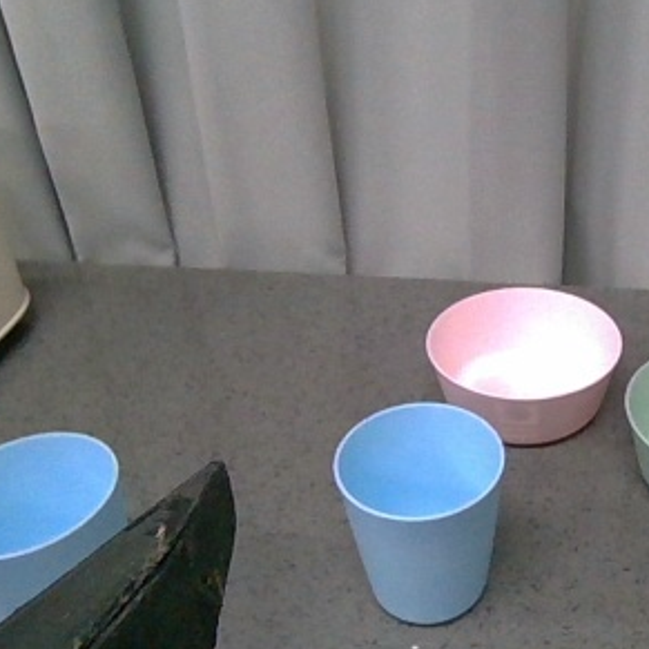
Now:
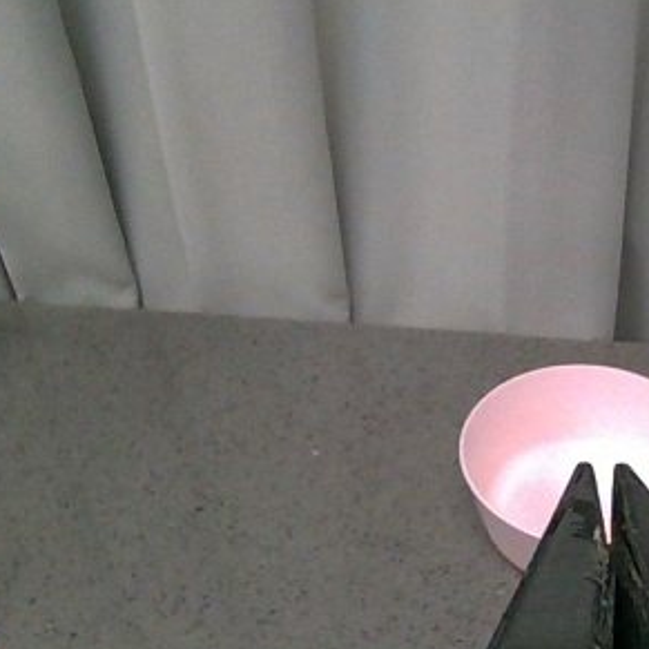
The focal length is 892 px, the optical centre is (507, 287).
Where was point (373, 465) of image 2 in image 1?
[363, 368]
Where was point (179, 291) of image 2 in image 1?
[209, 251]
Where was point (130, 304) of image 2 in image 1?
[169, 263]
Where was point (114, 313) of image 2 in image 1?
[156, 269]
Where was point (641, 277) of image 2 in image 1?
[581, 234]
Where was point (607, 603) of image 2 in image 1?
on the gripper
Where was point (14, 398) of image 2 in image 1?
[80, 328]
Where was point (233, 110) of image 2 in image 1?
[255, 98]
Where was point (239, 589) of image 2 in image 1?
[260, 447]
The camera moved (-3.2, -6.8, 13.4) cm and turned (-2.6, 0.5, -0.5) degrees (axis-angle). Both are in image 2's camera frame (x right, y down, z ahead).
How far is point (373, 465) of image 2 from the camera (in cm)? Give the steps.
Match in image 1: (363, 368)
Lens distortion: small
With the camera's turn undone = (363, 368) rotated by (2.6, -0.5, 0.5) degrees = (355, 326)
Shift in y = 326 - 465 = -139 px
Pixels from centre = 326 - 287 = 39 px
Depth = (focal length * move down - pixels from centre * move ahead) / shift = (892 * (-6.8) - 39 * 13.4) / (-139) = (-6065.6 - 522.6) / (-139) = -6588.2 / (-139) = 47.4 cm
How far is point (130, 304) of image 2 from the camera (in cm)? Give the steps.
Match in image 1: (169, 263)
Lens distortion: small
With the camera's turn undone = (169, 263) rotated by (2.6, -0.5, 0.5) degrees = (160, 219)
Shift in y = 219 - 304 = -85 px
Pixels from centre = 219 - 287 = -68 px
Depth = (focal length * move down - pixels from centre * move ahead) / shift = (892 * (-6.8) - (-68) * 13.4) / (-85) = (-6065.6 - (-911.2)) / (-85) = -5154.4 / (-85) = 60.6 cm
